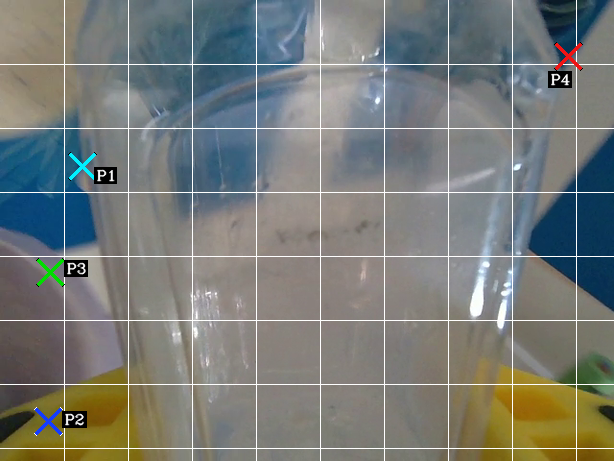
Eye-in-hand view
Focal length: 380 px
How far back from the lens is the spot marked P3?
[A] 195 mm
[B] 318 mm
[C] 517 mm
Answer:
[A]
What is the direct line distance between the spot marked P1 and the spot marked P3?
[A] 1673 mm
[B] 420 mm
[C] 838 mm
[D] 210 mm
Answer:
[D]
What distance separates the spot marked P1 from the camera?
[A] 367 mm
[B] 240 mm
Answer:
[A]
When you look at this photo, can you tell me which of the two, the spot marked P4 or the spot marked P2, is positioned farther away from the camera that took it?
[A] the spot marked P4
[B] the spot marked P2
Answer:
[A]
